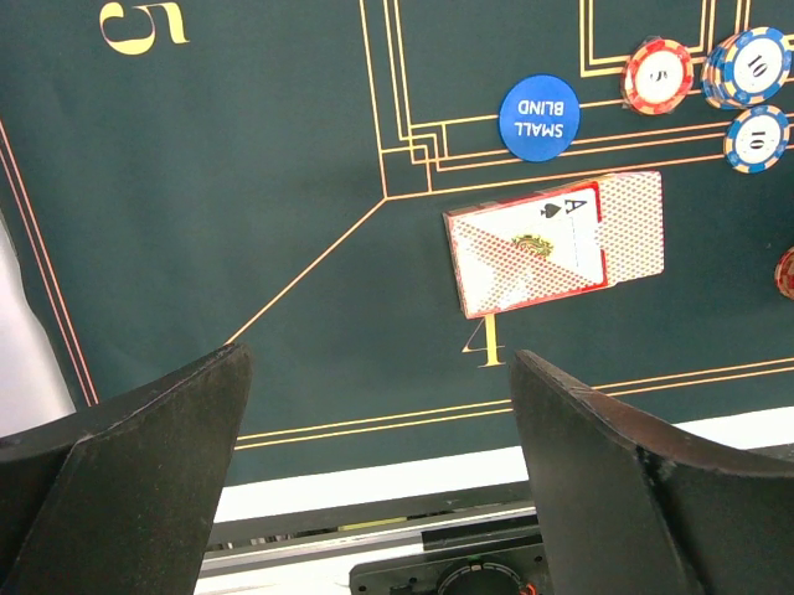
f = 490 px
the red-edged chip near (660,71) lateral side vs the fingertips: right
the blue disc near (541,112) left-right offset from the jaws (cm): 8.9 to the right
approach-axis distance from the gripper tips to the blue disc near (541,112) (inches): 7.4
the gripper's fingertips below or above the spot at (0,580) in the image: above
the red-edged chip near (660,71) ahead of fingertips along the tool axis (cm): 20.2
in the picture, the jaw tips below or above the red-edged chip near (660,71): below
